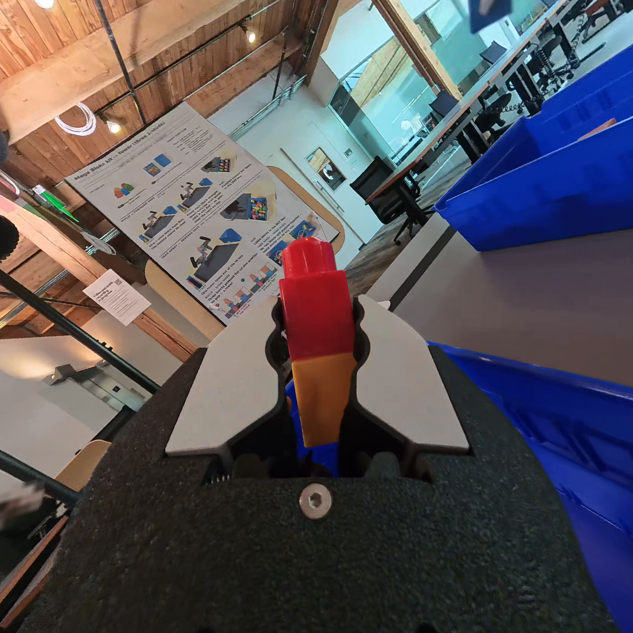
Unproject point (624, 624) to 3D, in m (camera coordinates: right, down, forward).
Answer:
(0.125, 0.125, 0.108)

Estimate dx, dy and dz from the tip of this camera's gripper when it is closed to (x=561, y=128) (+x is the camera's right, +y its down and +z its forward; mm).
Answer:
(352, -261, 237)

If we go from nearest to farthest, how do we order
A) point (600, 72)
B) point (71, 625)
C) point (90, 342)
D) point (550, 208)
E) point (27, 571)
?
point (71, 625), point (550, 208), point (600, 72), point (90, 342), point (27, 571)

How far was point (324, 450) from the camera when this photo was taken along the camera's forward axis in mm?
280

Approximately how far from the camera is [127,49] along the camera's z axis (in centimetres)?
242.8

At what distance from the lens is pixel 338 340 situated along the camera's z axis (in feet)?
0.39

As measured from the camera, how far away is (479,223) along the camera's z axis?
0.36m

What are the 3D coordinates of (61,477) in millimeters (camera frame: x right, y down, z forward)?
(-1321, 836, 1375)

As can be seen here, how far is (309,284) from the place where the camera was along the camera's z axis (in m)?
0.12

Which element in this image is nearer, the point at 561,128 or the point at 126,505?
the point at 126,505

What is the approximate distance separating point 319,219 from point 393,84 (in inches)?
240.41

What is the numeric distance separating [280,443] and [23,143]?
4174 mm

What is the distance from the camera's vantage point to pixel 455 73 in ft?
13.81

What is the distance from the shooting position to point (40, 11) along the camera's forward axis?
6.555 feet

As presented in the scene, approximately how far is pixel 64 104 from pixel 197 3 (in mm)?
1669

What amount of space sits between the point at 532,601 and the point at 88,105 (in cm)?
431.1

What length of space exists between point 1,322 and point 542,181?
5.49 meters

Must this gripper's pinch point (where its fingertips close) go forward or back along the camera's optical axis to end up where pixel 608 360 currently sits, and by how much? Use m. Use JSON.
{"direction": "forward", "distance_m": 0.037}

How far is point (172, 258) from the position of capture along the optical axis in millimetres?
474

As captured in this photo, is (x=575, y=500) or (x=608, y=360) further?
(x=608, y=360)

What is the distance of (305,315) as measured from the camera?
117 millimetres

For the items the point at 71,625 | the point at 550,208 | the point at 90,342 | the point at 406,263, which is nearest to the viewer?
the point at 71,625

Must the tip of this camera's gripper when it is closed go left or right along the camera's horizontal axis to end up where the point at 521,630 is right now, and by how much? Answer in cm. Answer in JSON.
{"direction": "right", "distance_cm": 2.8}

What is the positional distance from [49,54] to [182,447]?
3.82 meters

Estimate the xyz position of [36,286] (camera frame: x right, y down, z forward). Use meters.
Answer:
(-3.888, -0.410, 3.687)

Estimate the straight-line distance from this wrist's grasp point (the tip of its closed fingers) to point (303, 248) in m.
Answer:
0.03

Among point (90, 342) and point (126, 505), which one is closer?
point (126, 505)
